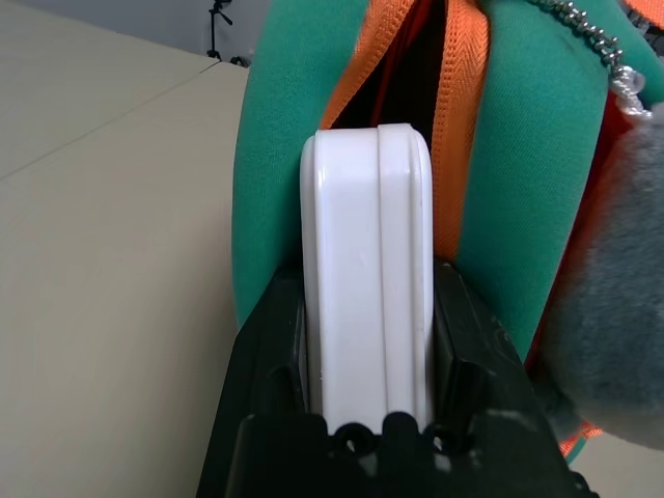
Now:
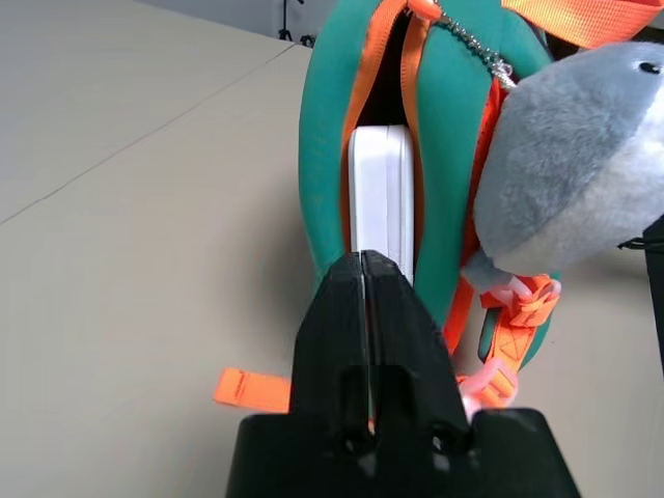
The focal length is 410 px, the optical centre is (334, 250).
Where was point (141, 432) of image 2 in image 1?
out of view
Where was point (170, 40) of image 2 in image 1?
[75, 46]
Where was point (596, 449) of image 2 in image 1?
out of view
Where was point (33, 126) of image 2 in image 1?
out of view
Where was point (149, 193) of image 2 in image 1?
[33, 239]
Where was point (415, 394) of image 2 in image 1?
on the gripper
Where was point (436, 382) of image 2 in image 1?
on the gripper
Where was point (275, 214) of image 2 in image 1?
[211, 263]
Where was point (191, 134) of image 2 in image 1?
[98, 159]
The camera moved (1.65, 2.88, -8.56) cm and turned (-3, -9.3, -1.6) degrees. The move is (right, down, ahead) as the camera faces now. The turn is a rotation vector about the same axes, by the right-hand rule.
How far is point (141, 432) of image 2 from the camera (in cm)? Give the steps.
Same point in image 1: out of view, so can't triangulate
Estimated depth ≈ 25.8 cm
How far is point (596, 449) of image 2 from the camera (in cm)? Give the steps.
Same point in image 1: out of view, so can't triangulate
Estimated depth ≈ 28.6 cm
